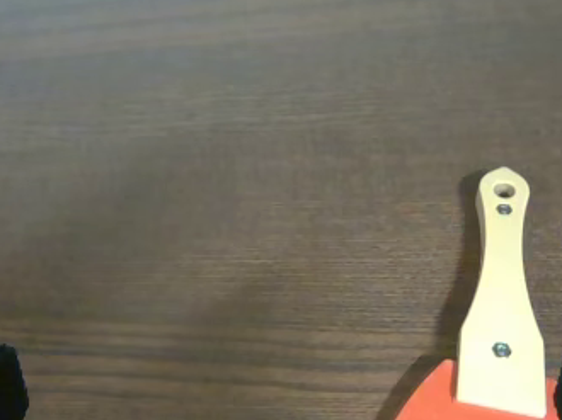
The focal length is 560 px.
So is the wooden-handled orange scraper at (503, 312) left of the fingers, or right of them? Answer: right
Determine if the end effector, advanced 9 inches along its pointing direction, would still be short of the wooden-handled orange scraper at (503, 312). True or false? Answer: False.
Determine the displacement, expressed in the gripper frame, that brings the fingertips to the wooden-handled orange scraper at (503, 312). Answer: Right 3.8 inches; down 3.4 inches; forward 4.9 inches.
